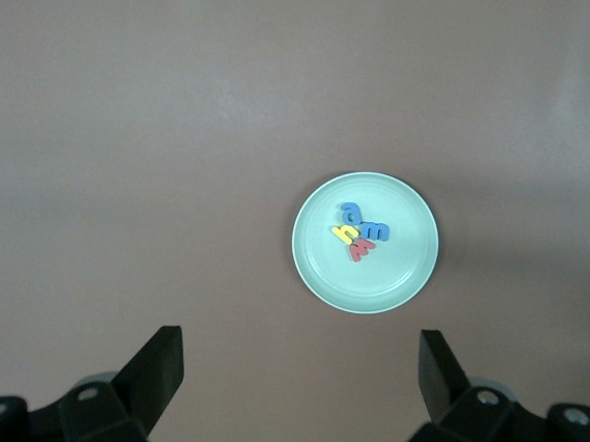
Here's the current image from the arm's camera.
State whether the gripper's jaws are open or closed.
Open

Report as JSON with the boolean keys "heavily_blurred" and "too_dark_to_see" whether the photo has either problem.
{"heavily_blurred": false, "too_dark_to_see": false}

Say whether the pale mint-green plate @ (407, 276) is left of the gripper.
No.

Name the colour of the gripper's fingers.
Black

